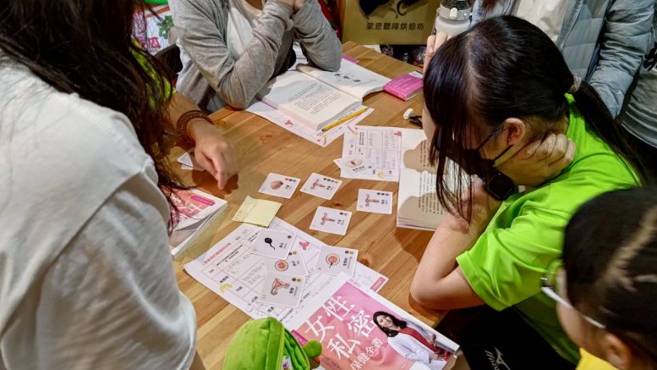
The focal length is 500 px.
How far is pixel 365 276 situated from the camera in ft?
3.53

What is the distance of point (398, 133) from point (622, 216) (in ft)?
3.09

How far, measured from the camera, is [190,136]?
140 centimetres

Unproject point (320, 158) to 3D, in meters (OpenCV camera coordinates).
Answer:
(-0.02, -0.07, 1.39)

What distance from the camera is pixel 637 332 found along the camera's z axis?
0.56m

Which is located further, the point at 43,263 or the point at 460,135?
the point at 460,135

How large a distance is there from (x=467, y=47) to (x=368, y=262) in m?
0.50

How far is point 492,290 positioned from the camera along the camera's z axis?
0.97m

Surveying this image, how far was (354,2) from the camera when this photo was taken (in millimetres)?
2590

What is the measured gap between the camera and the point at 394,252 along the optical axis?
1.14 metres

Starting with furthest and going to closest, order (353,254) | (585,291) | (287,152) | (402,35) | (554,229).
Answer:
(402,35) → (287,152) → (353,254) → (554,229) → (585,291)

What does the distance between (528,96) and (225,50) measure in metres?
0.97

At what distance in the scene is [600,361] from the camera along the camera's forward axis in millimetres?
876

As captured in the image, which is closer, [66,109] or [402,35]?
[66,109]

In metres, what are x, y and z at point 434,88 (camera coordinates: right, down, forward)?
(0.23, -0.21, 1.06)

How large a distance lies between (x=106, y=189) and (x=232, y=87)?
118 cm

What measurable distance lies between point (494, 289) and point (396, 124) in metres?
0.70

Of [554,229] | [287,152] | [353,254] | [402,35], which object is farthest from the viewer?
[402,35]

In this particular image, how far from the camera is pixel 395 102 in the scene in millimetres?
1636

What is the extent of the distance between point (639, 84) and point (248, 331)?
1.55 metres

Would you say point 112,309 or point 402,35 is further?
point 402,35

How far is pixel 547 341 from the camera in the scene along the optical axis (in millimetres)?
1190

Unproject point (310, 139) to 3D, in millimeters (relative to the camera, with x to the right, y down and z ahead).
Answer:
(-53, -135, 1456)
